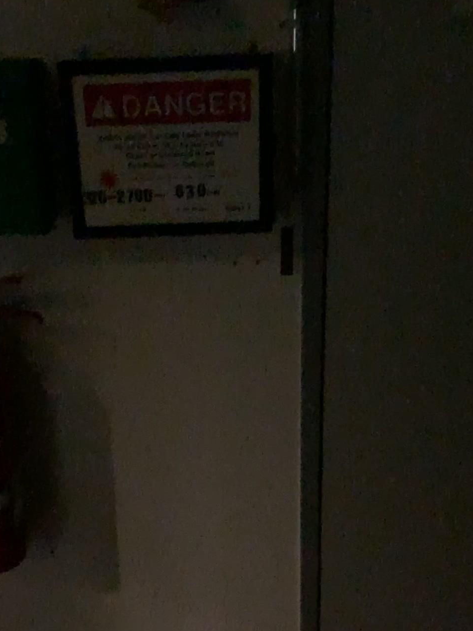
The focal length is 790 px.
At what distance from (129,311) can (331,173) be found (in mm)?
400

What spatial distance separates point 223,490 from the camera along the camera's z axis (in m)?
1.45

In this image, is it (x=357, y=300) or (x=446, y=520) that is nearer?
(x=357, y=300)

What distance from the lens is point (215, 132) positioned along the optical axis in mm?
1171

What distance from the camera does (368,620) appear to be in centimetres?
155

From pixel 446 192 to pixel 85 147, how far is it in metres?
0.57

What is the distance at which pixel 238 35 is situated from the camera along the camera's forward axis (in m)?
1.19

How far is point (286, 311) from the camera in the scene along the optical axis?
1337mm

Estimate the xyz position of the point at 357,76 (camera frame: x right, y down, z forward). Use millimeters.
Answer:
(181, -358, 1213)

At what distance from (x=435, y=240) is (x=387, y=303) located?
0.13m

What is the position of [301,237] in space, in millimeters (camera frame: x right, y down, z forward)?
(103, -125, 1276)

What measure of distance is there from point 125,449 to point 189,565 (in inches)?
10.8

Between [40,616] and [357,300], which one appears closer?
[357,300]

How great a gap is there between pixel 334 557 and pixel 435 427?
320mm

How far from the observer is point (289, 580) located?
152 centimetres

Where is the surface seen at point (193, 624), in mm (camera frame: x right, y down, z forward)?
(-85, 613, 1548)

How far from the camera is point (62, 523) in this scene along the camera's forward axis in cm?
146

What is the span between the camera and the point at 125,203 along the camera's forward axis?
47.3 inches

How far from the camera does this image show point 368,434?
1.41 m

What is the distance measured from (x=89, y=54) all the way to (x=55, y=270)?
1.14 ft
